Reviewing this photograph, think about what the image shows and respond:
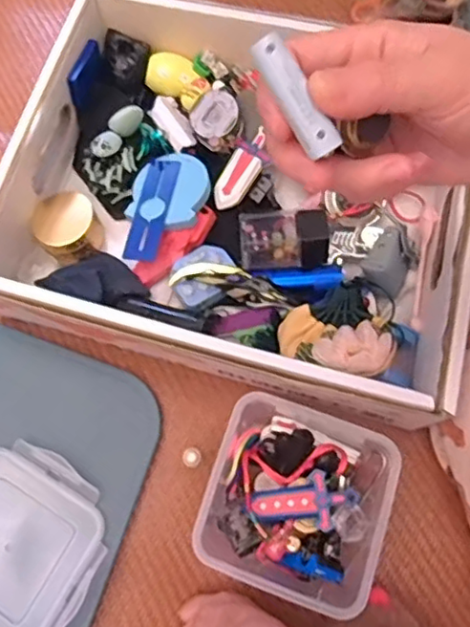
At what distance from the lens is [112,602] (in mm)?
511

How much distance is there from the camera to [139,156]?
0.572m

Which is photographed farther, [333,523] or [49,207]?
[49,207]

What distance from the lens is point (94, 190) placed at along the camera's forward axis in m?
0.590

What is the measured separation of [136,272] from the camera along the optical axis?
0.561 m

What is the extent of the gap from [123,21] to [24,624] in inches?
21.19

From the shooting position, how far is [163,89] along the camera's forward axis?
1.964 ft

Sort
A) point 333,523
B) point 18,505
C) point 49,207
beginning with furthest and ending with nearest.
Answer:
point 49,207, point 18,505, point 333,523

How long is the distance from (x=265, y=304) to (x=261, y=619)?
236 mm

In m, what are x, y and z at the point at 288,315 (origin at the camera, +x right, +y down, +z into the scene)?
(0.045, 0.001, 0.525)

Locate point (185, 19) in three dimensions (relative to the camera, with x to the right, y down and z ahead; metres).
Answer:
(-0.046, -0.277, 0.555)

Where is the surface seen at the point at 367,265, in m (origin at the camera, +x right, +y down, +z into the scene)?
(0.113, -0.042, 0.530)

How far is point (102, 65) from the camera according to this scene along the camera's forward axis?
23.38 inches

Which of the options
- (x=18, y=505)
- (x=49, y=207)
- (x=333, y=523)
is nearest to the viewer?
(x=333, y=523)

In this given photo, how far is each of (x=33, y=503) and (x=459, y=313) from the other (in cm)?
37.0

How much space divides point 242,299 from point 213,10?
0.873 ft

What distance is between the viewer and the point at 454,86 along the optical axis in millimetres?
229

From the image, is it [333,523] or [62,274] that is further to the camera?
[62,274]

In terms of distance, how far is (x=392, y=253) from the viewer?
0.535 metres

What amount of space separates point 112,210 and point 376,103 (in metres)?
0.409

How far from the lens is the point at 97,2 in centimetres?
56.4

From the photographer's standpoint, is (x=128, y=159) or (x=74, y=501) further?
(x=128, y=159)

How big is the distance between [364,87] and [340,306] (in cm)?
29.9
